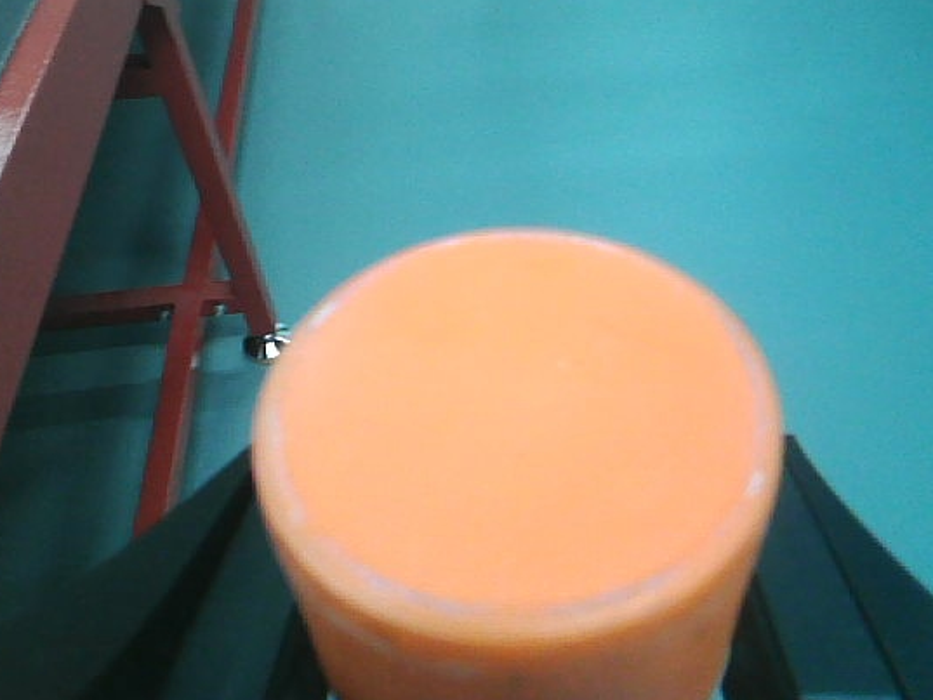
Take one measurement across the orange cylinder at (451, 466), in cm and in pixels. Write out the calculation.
True size: about 5.3 cm
Edge pixels: (252, 466), (780, 466)
Apparent size = 780 - 252 = 528 px
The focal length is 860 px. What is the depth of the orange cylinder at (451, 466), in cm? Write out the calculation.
Depth = focal length * true size / apparent size = 860 * 5.3 / 528 = 8.6 cm
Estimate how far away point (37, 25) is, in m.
0.674
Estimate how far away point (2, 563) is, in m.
1.141
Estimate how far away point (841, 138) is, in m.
1.723
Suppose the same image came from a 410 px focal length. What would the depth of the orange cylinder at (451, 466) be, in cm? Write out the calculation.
Depth = focal length * true size / apparent size = 410 * 5.3 / 528 = 4.1 cm
